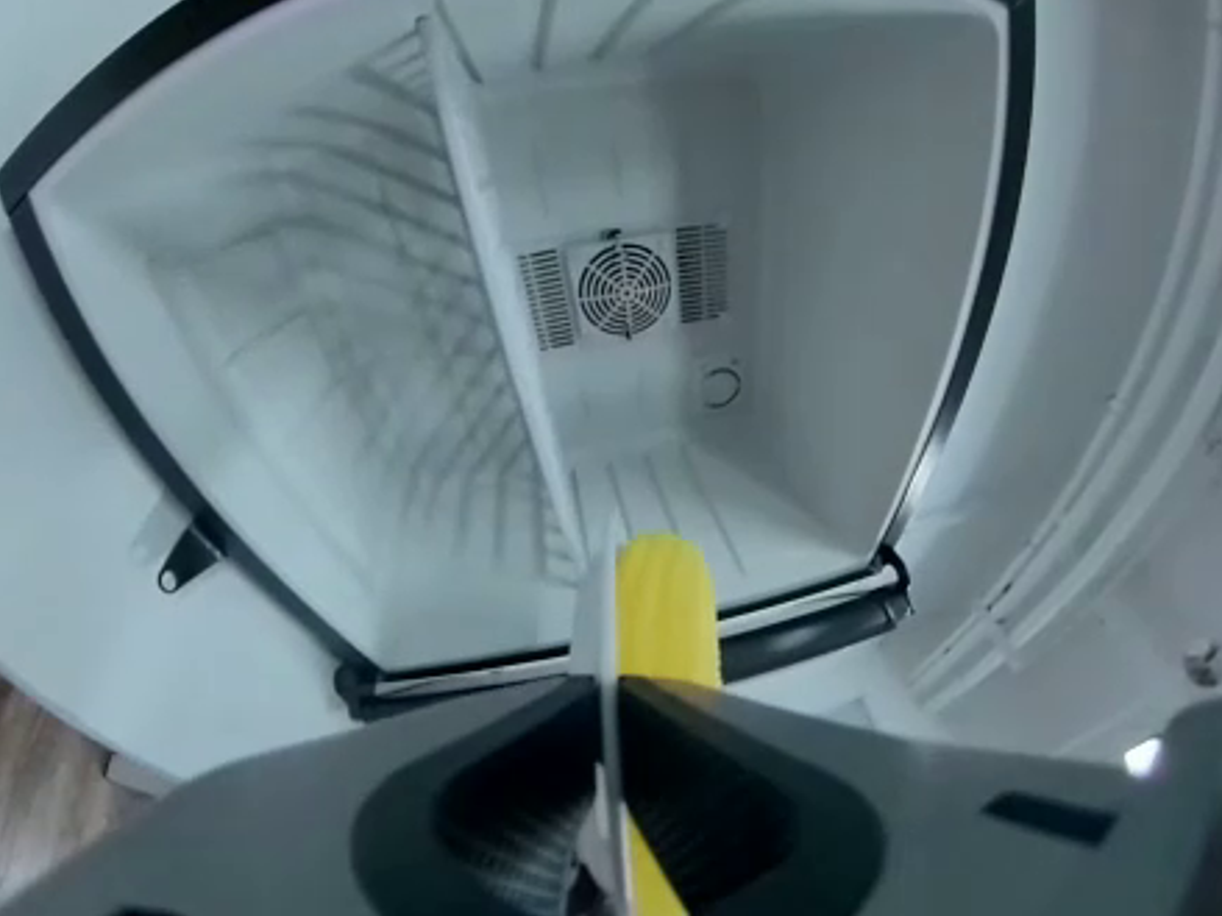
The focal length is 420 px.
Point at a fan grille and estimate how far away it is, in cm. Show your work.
Location: (624, 282)
Edge pixels: (624, 243), (624, 338)
Size in pixels = 338 − 243 = 95 px
True size ≈ 8.2 cm
Distance = focal length × true size / size in pixels = 420 × 8.2 / 95 = 36.3 cm
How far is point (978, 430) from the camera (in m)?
1.294
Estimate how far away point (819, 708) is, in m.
2.559
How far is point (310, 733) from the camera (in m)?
0.241
